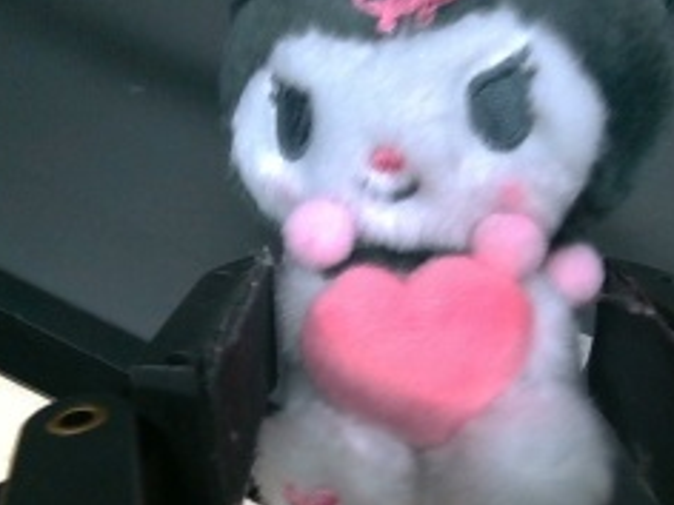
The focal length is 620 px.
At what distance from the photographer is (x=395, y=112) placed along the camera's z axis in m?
0.078

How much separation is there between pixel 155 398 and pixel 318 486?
0.080 feet

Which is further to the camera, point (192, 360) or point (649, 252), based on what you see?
point (649, 252)

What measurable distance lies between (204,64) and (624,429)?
11.2cm

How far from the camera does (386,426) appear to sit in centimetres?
7.5

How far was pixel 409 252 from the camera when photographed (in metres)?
0.080

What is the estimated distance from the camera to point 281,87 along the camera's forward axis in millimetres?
83

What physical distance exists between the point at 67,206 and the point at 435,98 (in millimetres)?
95

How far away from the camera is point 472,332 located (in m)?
0.073

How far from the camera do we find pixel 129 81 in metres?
0.142

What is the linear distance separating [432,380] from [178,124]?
0.092 m

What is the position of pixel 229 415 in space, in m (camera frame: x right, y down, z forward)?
(-0.012, 0.019, 0.072)

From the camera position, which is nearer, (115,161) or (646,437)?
(646,437)

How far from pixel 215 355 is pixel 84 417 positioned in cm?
1.5

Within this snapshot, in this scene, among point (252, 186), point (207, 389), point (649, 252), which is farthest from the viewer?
point (649, 252)

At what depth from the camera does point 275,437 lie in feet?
0.270

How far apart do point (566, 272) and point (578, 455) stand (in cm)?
2.5

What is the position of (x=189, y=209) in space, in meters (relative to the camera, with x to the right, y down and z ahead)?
(-0.031, -0.009, 0.137)

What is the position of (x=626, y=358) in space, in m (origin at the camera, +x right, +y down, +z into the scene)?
(0.040, 0.015, 0.082)

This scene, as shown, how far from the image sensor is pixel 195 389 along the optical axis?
2.59 inches

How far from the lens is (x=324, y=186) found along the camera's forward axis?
82mm

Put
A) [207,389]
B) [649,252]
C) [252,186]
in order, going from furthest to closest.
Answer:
[649,252] → [252,186] → [207,389]

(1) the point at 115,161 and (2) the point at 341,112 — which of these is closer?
(2) the point at 341,112
